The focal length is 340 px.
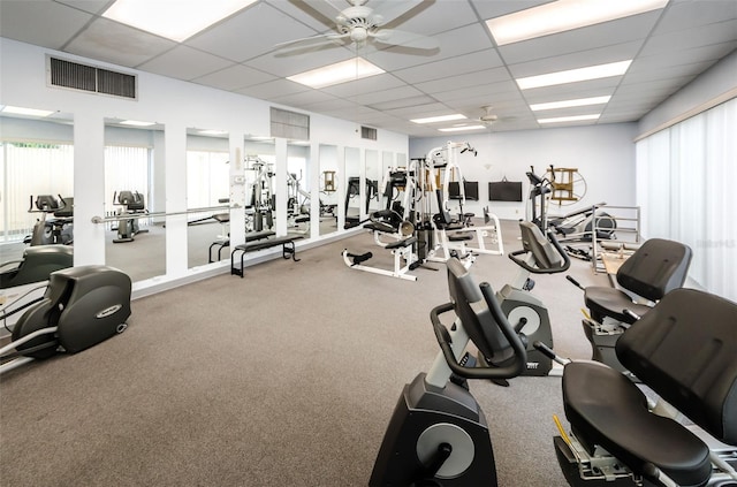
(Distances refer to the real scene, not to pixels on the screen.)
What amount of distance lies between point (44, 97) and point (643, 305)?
18.0 feet

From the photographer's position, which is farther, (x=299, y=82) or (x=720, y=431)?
(x=299, y=82)

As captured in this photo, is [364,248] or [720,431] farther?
[364,248]

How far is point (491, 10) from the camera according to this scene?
8.88ft

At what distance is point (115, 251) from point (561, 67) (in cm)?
733

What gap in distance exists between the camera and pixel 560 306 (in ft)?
12.4

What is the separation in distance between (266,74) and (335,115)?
303 cm

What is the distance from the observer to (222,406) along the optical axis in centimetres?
212

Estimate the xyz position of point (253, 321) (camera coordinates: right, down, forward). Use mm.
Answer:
(-1152, 787, 3410)

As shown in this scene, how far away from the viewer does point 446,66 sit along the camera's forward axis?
4.02 metres

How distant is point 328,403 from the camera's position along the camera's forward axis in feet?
7.06

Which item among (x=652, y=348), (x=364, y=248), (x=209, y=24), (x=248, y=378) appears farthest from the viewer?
(x=364, y=248)

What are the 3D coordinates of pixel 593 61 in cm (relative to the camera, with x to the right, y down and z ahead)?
(261, -211, 393)

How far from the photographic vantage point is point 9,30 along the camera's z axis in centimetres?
291

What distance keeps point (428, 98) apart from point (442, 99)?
26 cm

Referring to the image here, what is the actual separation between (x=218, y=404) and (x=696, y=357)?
7.86 ft

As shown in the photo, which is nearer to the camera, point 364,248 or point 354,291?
point 354,291

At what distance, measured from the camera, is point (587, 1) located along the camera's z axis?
2.69 m

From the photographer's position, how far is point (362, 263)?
19.1 ft

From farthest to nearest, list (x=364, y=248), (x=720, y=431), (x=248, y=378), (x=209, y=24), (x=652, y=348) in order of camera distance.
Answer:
1. (x=364, y=248)
2. (x=209, y=24)
3. (x=248, y=378)
4. (x=652, y=348)
5. (x=720, y=431)

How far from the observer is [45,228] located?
421cm

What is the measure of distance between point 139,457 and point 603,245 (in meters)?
5.81

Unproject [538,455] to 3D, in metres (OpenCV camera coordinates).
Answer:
(0.87, 1.09, 1.74)
